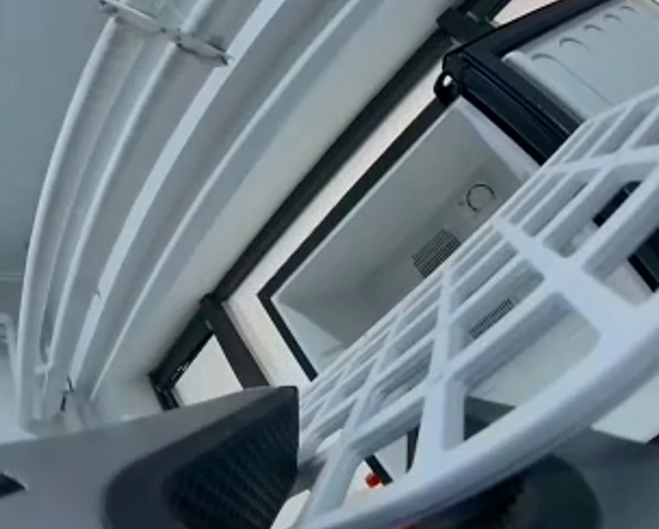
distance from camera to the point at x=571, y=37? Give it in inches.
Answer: 10.4 in
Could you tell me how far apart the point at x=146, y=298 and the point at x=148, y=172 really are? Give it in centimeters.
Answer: 76.0 cm
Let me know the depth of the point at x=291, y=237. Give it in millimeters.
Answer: 1429 mm
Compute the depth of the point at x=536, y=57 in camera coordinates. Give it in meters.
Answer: 0.262 m
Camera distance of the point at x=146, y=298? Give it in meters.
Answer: 1.565 m
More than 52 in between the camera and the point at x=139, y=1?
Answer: no
